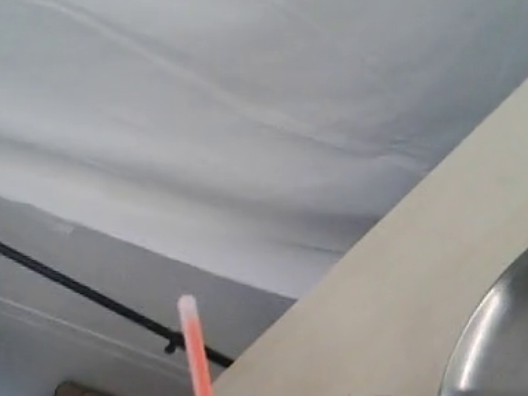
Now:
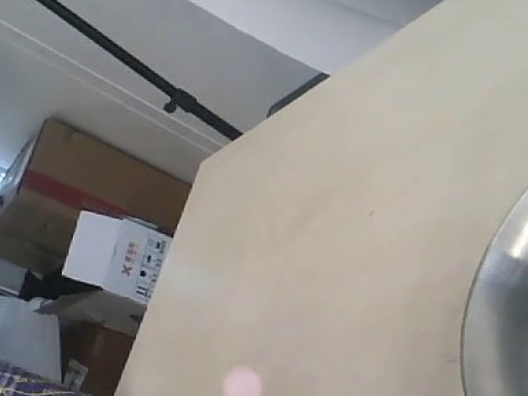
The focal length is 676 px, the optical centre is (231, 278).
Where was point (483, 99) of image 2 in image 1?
[415, 287]
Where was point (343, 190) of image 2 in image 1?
[324, 383]
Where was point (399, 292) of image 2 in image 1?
out of view
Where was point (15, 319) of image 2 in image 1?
out of view
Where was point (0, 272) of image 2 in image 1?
out of view
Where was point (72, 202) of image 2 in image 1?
out of view
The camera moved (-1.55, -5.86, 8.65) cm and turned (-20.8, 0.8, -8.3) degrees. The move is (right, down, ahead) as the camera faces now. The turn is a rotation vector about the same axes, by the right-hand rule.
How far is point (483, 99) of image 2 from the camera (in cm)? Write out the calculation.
Same point in image 1: (415, 287)
Lens distortion: small
With the camera's turn undone = (415, 287) rotated by (20.8, -0.8, 8.3) degrees = (430, 61)
Disparity in x = 430 - 483 = -53 px
Pixels from centre = 430 - 231 = 199 px
Depth = (focal length * move right - pixels from centre * move ahead) / disparity = (676 * (-1.55) - 199 * 8.65) / (-53) = (-1047.8 - 1721.35) / (-53) = -2769.15 / (-53) = 52.2 cm
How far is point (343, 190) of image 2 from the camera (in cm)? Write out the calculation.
Same point in image 1: (324, 383)
Lens distortion: small
With the camera's turn undone = (324, 383) rotated by (20.8, -0.8, 8.3) degrees = (317, 147)
Disparity in y = 147 - 190 = -43 px
Pixels from centre = 147 - 278 = -131 px
Depth = (focal length * move down - pixels from centre * move ahead) / disparity = (676 * (-5.86) - (-131) * 8.65) / (-43) = (-3961.36 - (-1133.15)) / (-43) = -2828.21 / (-43) = 65.8 cm
